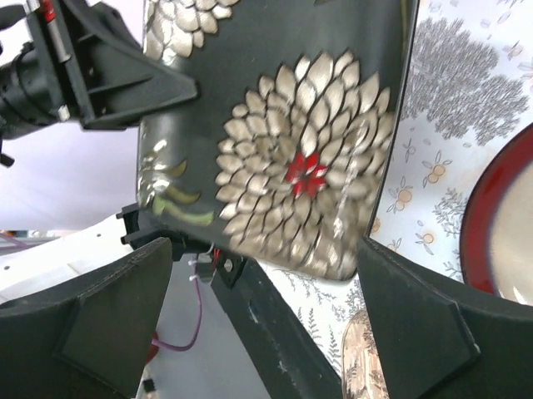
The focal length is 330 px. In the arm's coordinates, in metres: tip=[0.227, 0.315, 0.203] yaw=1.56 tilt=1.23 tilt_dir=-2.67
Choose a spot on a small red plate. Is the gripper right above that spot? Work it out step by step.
Small red plate: at (496, 230)
Where the gripper would land: (337, 244)
Error right in the image ≈ 0.035 m
Error up in the image ≈ 0.009 m
Image right, in the arm's axes = (cos(yaw), sin(yaw)) = (cos(1.56), sin(1.56)) = (0.011, 1.000)
Image up, in the arm's axes = (-sin(yaw), cos(yaw)) = (-1.000, 0.011)
Move = error right × image right + error up × image up = 0.035 × (0.011, 1.000) + 0.009 × (-1.000, 0.011) = (-0.009, 0.035) m
Target = tip + move = (0.227, 0.315) + (-0.009, 0.035) = (0.218, 0.350) m
Length of the move = √((-0.009)² + 0.035²) = 0.036 m
Lined up (within 0.02 m)? 0.036 ≥ 0.02, so no
